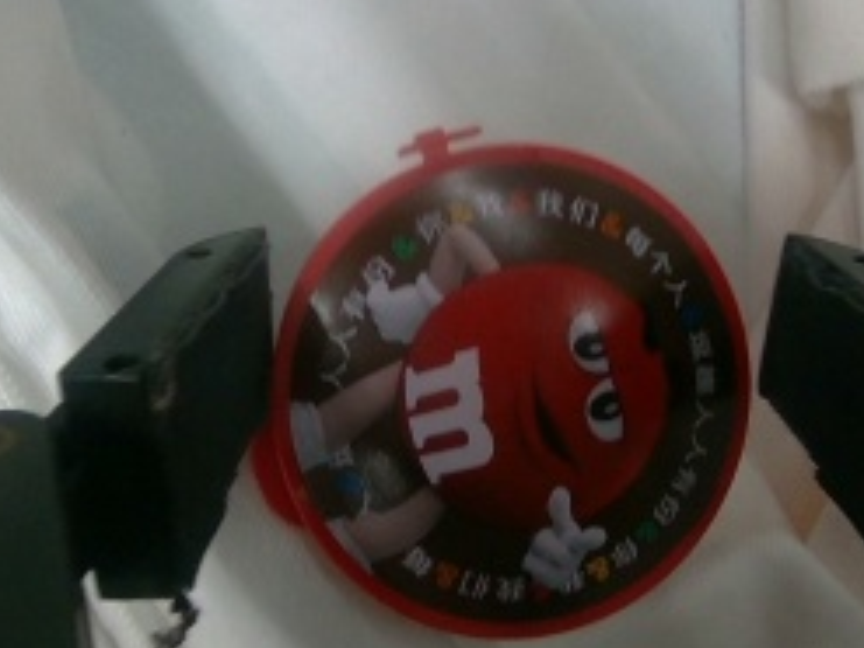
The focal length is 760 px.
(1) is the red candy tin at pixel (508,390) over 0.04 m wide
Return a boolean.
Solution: true
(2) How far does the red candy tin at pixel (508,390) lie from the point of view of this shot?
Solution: approx. 9.6 cm
